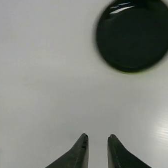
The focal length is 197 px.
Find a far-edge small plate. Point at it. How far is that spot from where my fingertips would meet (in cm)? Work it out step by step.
Where the fingertips would meet: pixel (95, 134), depth ~ 14.9 cm
Far-edge small plate: pixel (135, 31), depth ~ 35.3 cm
Forward = object depth - fingertip depth = 35.3 - 14.9 = 20.4 cm
Right of the fingertips ~ 6.9 cm
Down from the fingertips ~ -15.2 cm
Distance = sqrt(forward**2 + right**2 + down**2) = sqrt(20.4**2 + 6.9**2 + (-15.2)**2) = 26.4 cm
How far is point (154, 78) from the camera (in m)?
0.357
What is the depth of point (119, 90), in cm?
37.3
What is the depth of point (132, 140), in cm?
36.4
